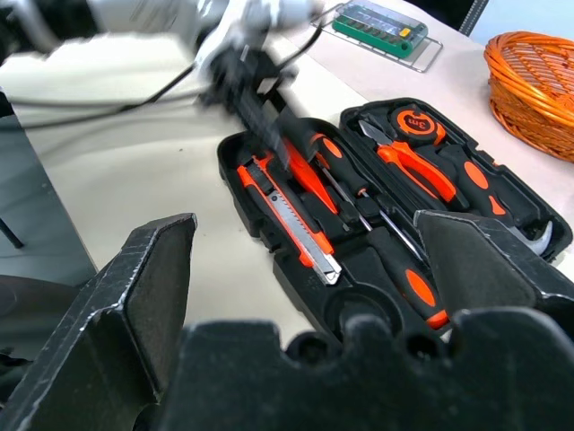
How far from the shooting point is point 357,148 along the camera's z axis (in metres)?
0.37

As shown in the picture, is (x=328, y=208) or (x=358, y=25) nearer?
(x=328, y=208)

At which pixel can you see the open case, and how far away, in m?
(268, 246), 0.298 m

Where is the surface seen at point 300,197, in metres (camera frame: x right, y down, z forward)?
(0.018, -0.017, 0.334)

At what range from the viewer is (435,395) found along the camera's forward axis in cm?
4.9

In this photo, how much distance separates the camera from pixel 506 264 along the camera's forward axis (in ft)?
0.22

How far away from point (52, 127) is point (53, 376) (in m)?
0.38

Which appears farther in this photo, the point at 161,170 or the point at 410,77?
the point at 410,77

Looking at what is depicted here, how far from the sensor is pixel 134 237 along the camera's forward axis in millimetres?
79

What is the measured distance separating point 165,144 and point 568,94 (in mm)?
591

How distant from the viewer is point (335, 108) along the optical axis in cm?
47.9

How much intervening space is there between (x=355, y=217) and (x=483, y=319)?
267 mm

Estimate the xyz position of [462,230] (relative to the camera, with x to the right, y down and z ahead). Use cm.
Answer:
(4.2, 0.4, 8.2)

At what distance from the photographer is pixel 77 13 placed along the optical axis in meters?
0.28

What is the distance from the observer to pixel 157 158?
36.1cm

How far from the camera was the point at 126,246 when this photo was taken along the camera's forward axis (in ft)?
0.25

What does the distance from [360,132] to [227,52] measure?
0.627 ft
